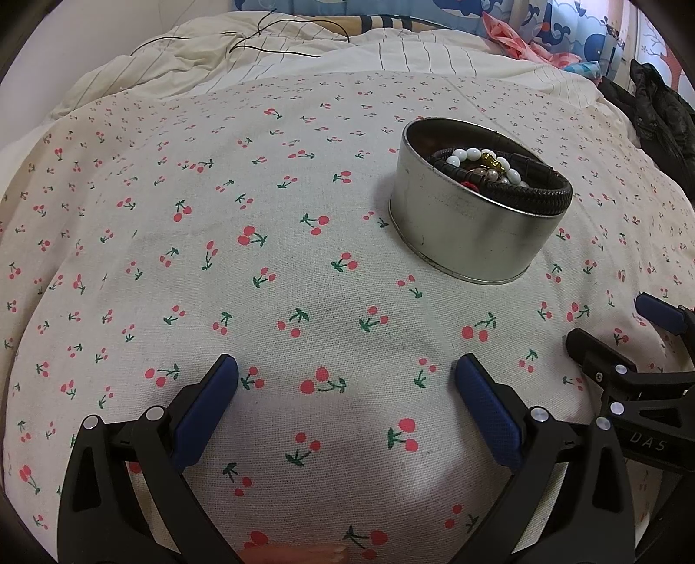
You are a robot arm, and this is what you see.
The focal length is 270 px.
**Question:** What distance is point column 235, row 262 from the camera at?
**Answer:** 13.4 centimetres

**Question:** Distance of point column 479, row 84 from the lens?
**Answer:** 32.3 centimetres

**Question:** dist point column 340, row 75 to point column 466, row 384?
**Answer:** 43.9 centimetres

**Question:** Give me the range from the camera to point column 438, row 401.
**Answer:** 9.1 centimetres

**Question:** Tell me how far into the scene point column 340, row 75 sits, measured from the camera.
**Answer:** 32.9 centimetres

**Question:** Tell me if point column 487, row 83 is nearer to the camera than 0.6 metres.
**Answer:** Yes

